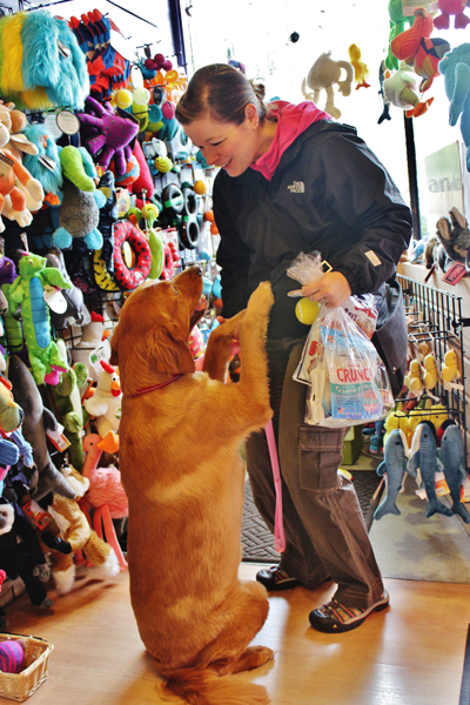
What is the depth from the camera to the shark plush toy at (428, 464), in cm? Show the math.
Opposite edges: (422, 421), (443, 514)
Physical span parallel to the image plane: about 36.5 cm
Span in the image = sqrt((443 - 422)^2 + (514 - 421)^2) = 95 px
Focal length: about 540 px
Distance = focal length * physical span / span in the image = 540 * 36.5 / 95 = 207.5 cm
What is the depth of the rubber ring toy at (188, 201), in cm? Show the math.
Opposite edges: (188, 184), (189, 214)
Physical span parallel to the image plane: about 19.1 cm
Span in the image = sqrt((189 - 188)^2 + (214 - 184)^2) = 30 px
Distance = focal length * physical span / span in the image = 540 * 19.1 / 30 = 343.8 cm
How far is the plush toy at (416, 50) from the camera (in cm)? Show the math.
Opposite edges: (421, 7), (423, 91)
Physical span parallel to the image plane: about 26.9 cm
Span in the image = sqrt((423 - 421)^2 + (91 - 7)^2) = 84 px
Distance = focal length * physical span / span in the image = 540 * 26.9 / 84 = 172.9 cm
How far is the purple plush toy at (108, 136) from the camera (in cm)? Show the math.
Opposite edges: (88, 96), (123, 175)
Physical span parallel to the image plane: about 36.4 cm
Span in the image = sqrt((123 - 88)^2 + (175 - 96)^2) = 86 px
Distance = focal length * physical span / span in the image = 540 * 36.4 / 86 = 228.6 cm
